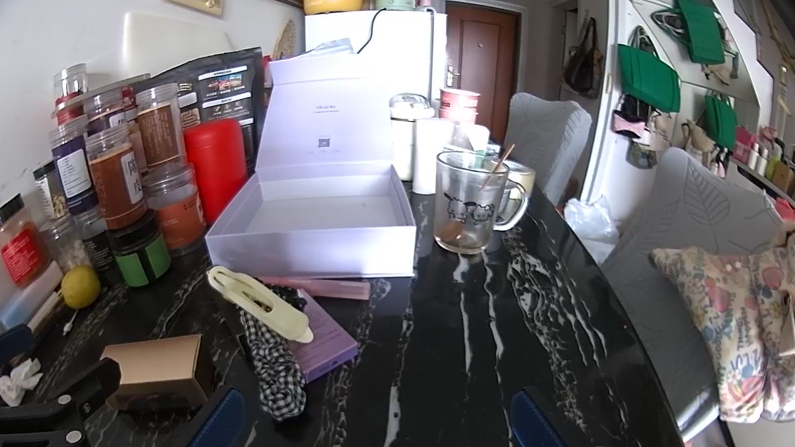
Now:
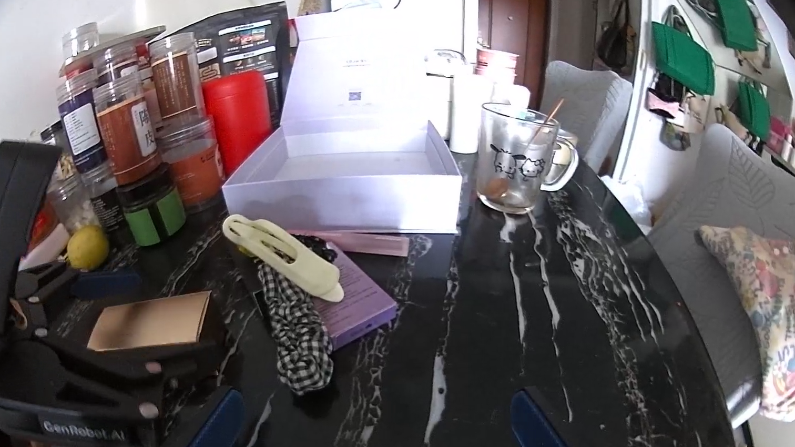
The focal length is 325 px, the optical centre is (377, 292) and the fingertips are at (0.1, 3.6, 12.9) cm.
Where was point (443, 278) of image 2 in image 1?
[400, 317]
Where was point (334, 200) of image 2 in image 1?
[304, 249]
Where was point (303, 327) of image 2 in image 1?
[280, 365]
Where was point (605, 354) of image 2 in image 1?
[546, 378]
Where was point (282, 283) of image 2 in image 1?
[261, 328]
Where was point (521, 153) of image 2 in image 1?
[472, 200]
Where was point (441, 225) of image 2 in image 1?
[399, 269]
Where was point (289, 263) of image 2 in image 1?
[267, 311]
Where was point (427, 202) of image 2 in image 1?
[385, 249]
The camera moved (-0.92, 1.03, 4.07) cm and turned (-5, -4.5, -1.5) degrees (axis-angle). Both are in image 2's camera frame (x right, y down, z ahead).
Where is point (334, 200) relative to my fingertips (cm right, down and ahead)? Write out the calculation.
In image 1: (304, 249)
Lens distortion: too large to triangulate
Depth ≈ 27.9 cm
Right of the camera ≈ -3.9 cm
Down from the camera ≈ -8.2 cm
Offset = (right, down, depth) − fingertips = (-3.9, -8.2, 27.9) − (0.1, 3.6, 12.9) = (-4.0, -11.8, 15.0) cm
Between the fingers? no
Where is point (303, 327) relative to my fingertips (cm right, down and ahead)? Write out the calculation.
In image 1: (280, 365)
Lens distortion: small
Without the rotation = (280, 365) rotated by (5, 4.5, 1.5) degrees = (307, 332)
Shift in y = 332 − 327 = 5 px, too small to triangulate
Depth ≈ 18.3 cm
Right of the camera = (x − centre x) × depth / focal length = (303 − 377) × 18.3 / 325 = -4.2 cm
Down from the camera = (y − centre y) × depth / focal length = (327 − 292) × 18.3 / 325 = 2.0 cm
Offset = (right, down, depth) − fingertips = (-4.2, 2.0, 18.3) − (0.1, 3.6, 12.9) = (-4.3, -1.6, 5.4) cm
Between the fingers? no
